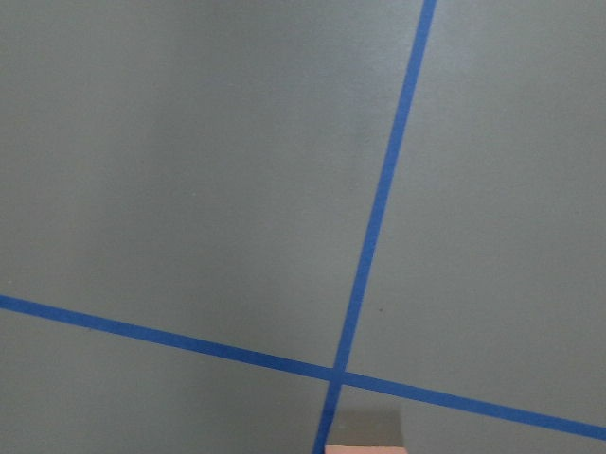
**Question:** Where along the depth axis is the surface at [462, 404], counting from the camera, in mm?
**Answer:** 339 millimeters.

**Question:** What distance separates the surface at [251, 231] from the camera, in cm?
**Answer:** 33.9 centimeters.

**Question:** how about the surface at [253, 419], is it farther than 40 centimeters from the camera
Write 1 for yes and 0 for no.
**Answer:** 0

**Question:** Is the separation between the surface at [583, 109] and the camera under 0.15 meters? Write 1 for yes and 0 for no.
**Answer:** 0

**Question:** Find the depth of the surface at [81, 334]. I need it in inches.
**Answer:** 13.2 inches.

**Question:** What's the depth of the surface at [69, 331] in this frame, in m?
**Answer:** 0.334 meters.

